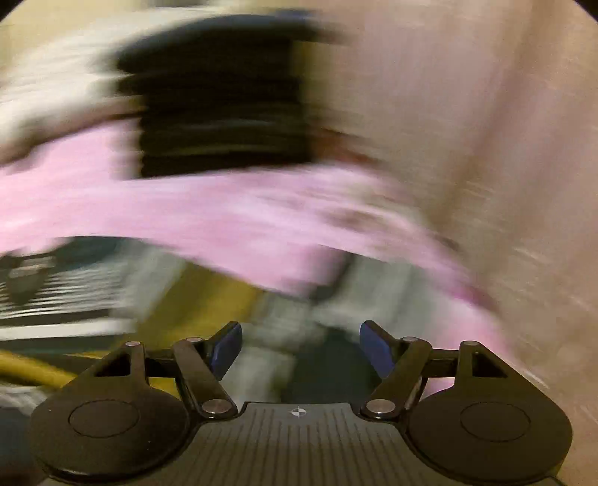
Is the spot at pixel (268, 140) nearer the camera than the spot at pixel (392, 287) is? (Y/N)
N
How far back from the lens is the spot at pixel (398, 357)?
8.8 centimetres
How far off is the spot at pixel (227, 217) from whoever took this picture?
30.7 centimetres
What is the depth value of the spot at pixel (207, 46)?
26.5 centimetres
